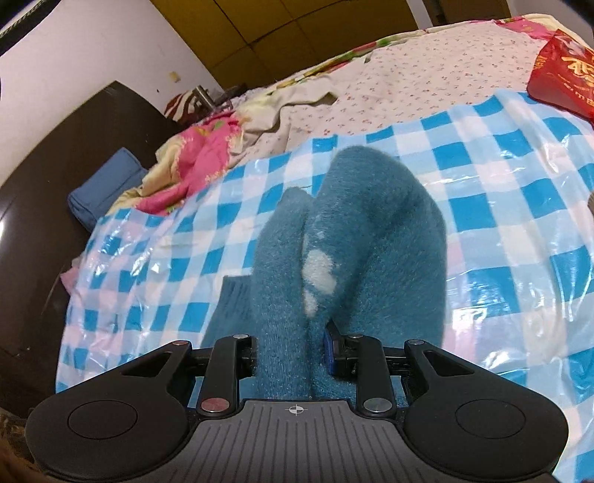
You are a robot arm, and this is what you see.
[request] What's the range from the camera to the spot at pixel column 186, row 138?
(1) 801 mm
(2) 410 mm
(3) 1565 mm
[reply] 1
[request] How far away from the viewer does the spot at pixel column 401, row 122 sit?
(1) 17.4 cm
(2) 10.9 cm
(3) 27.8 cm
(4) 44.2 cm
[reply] 4
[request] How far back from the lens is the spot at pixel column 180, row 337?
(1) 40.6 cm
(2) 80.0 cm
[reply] 1
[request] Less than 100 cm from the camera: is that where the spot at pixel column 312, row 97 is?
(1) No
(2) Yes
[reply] 2
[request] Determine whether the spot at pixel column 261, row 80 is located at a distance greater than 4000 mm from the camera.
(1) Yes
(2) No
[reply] 2
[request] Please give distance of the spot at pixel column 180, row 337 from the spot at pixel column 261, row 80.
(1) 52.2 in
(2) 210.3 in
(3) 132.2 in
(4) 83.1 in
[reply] 4
